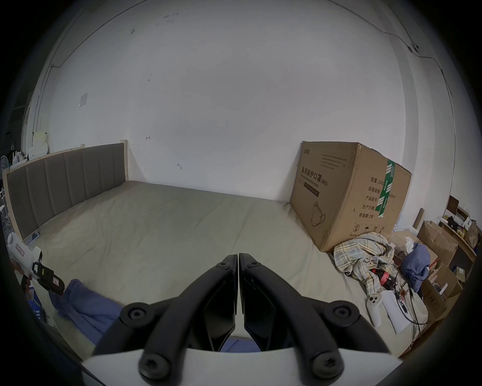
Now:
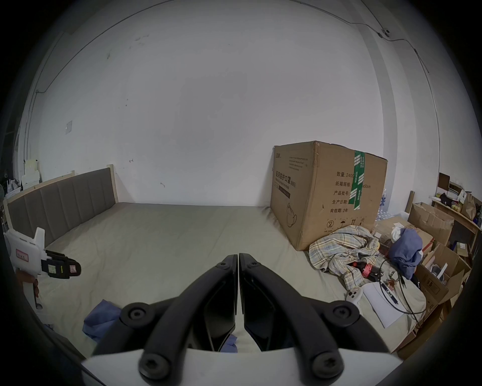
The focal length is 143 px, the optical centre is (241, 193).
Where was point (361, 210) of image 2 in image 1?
[383, 219]
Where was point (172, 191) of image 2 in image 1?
[189, 174]
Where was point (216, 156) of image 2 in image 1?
[241, 143]
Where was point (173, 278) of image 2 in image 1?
[193, 273]
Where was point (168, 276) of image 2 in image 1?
[187, 269]
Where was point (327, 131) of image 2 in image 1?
[354, 134]
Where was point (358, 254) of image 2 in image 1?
[377, 261]
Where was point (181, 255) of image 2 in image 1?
[201, 246]
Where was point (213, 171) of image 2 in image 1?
[236, 158]
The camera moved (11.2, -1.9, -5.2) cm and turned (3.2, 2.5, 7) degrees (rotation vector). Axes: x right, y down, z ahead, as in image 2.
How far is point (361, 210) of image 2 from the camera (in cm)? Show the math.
Match in image 1: (383, 219)
Lens distortion: too large to triangulate
Depth ≈ 56.9 cm
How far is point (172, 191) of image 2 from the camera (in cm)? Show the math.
Match in image 1: (189, 174)
Lens distortion: small
Without the rotation = (189, 174) rotated by (-3.2, -2.5, -7) degrees = (181, 189)
Shift in x = 181 − 172 = 9 px, too small to triangulate
Depth ≈ 113.1 cm
